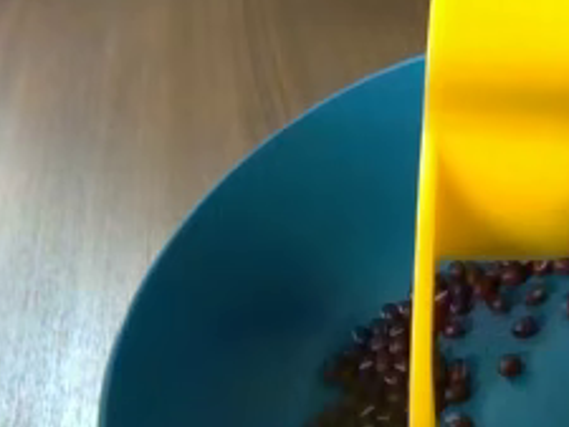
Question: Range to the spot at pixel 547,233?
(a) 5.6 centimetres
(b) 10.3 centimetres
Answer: b

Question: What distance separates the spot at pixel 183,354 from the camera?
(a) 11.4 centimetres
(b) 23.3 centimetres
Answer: b

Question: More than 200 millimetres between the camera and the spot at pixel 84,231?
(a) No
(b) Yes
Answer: b

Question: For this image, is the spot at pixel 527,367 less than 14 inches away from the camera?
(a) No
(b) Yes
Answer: b

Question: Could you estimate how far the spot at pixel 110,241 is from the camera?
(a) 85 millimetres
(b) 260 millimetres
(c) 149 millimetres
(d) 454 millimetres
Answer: d

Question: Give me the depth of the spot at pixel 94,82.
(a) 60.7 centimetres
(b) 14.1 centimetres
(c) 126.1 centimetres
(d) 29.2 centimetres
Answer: a

